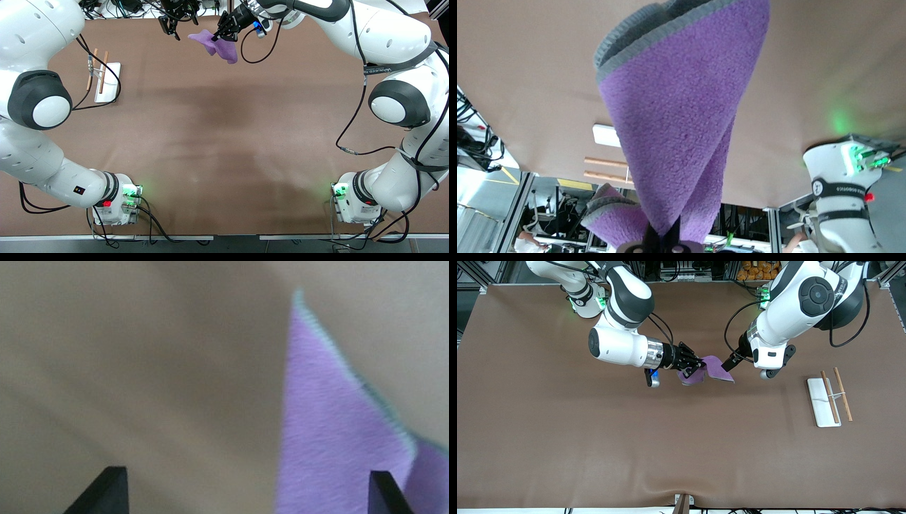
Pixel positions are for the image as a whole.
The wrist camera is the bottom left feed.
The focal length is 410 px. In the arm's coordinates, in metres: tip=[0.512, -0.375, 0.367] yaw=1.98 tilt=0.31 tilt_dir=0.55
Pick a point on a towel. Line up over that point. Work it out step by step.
Towel: at (340, 450)
Where the gripper would land: (251, 271)
Offset right in the picture ≈ 0.051 m
Offset up in the picture ≈ -0.030 m
Picture right, in the arm's axes = (cos(yaw), sin(yaw)) = (cos(1.98), sin(1.98)) = (-0.398, 0.917)
Picture up, in the arm's axes = (-sin(yaw), cos(yaw)) = (-0.917, -0.398)
Move = offset right × picture right + offset up × picture up = 0.051 × (-0.398, 0.917) + (-0.030) × (-0.917, -0.398) = (0.007, 0.059) m
New position = tip + move = (0.512, -0.375) + (0.007, 0.059) = (0.519, -0.316) m
Length of the move = √(0.007² + 0.059²) = 0.059 m
Lined up already (within 0.02 m)? 0.059 ≥ 0.02, so no
